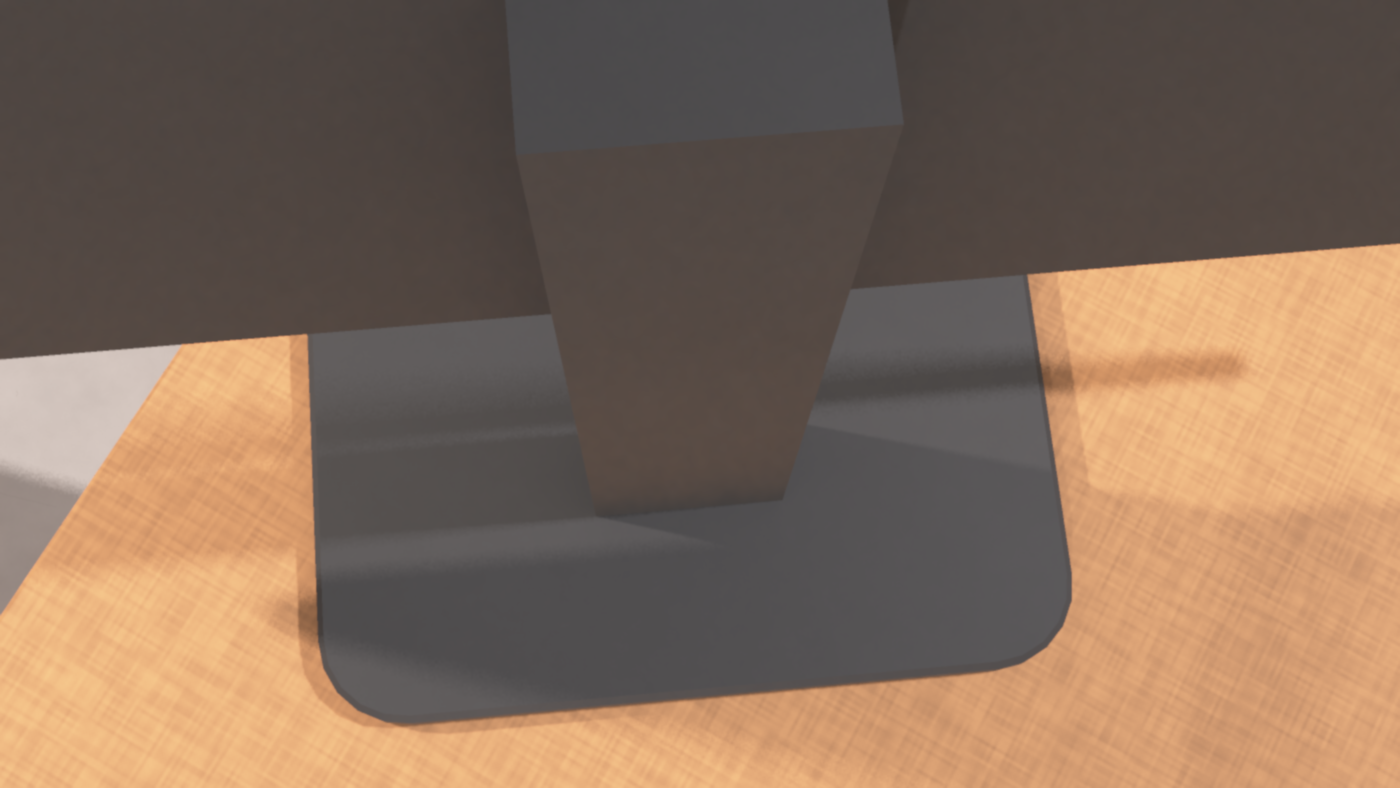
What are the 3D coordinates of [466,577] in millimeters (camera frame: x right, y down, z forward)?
(-68, 53, 496)

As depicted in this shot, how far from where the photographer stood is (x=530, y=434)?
50.7cm

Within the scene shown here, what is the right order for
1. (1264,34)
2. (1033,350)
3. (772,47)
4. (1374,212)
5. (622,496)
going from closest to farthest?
(772,47)
(1264,34)
(1374,212)
(622,496)
(1033,350)

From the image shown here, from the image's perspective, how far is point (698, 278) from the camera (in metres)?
0.30

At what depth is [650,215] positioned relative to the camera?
26.8 centimetres

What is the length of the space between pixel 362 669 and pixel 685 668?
92 millimetres

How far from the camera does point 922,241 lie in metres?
0.37

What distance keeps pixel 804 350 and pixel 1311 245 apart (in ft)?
0.44

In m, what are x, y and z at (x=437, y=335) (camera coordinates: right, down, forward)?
(-0.079, -0.018, 0.515)

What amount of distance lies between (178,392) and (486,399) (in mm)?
95

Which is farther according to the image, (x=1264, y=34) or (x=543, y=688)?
(x=543, y=688)

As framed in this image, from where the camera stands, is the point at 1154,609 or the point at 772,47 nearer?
the point at 772,47

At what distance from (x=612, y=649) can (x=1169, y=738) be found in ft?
0.54

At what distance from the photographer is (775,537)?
501mm

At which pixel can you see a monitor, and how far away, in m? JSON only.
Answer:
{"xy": [667, 294], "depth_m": 0.307}

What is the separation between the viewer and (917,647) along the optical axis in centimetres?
49.3

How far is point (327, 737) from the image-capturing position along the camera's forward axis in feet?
1.62

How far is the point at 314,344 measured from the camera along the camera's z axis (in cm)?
51.3
